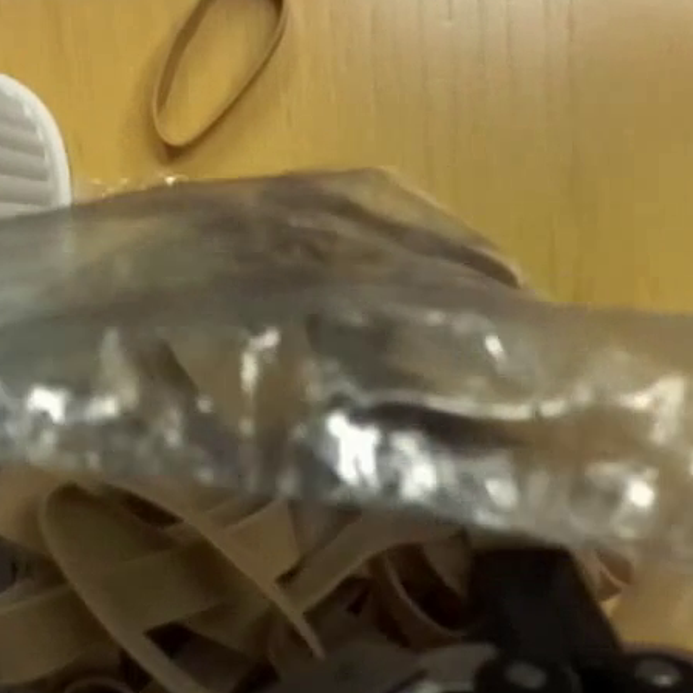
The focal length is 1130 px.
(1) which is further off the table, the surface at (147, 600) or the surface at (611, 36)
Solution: The surface at (147, 600)
